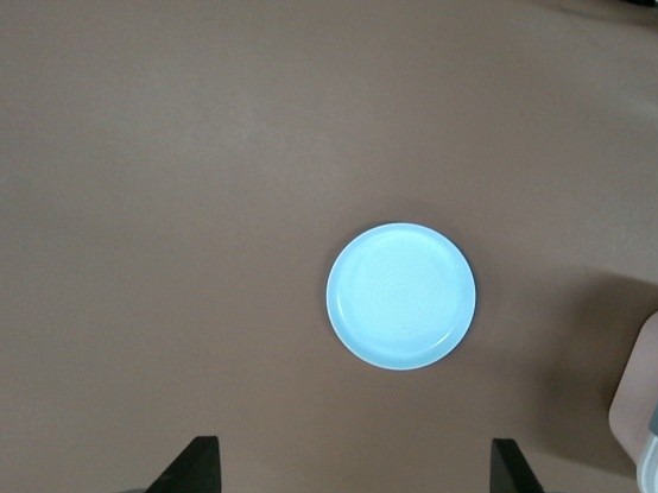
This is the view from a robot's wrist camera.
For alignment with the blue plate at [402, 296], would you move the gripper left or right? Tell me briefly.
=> Should be right.
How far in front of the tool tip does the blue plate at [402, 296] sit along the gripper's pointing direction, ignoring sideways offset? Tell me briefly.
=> 427 mm ahead.
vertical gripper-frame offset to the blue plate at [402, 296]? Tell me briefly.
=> 17 mm up in the wrist view.
